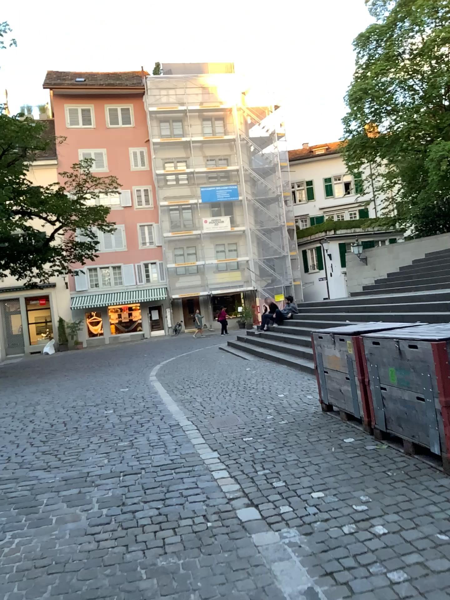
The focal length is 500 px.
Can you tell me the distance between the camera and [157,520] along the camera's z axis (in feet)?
10.6

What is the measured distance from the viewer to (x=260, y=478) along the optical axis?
3824mm

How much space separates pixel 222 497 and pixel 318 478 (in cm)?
73

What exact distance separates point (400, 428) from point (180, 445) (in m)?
2.04

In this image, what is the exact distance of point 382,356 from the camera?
4266mm

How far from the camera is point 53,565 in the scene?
2793mm

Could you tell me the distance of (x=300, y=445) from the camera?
4500 millimetres

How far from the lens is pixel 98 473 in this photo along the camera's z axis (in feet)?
13.9

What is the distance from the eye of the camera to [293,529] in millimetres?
2955

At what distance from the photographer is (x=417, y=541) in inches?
105

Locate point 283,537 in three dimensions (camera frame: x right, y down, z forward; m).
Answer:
(0.34, 1.40, 2.89)

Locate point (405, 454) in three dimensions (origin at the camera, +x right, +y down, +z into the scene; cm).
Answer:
(142, 126, 392)

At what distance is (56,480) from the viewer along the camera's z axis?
4172 mm

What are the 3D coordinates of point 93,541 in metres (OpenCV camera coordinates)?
(-0.79, 1.50, 3.04)
